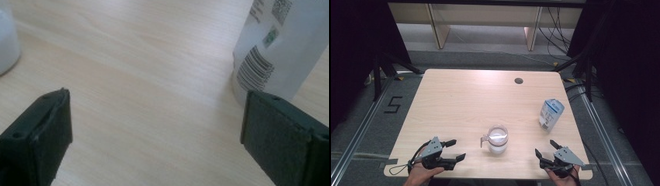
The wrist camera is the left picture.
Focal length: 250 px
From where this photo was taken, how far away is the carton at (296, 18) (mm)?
The carton at (296, 18) sits about 146 millimeters away.

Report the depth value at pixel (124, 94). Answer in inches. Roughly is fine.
Pixel (124, 94) sits about 8 inches away.

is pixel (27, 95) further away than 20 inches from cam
No.

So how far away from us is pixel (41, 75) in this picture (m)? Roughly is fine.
It's about 0.19 meters away.

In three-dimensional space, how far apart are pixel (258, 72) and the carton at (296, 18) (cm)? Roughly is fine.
About 4 centimeters, straight-line.

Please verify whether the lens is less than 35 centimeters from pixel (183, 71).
Yes.

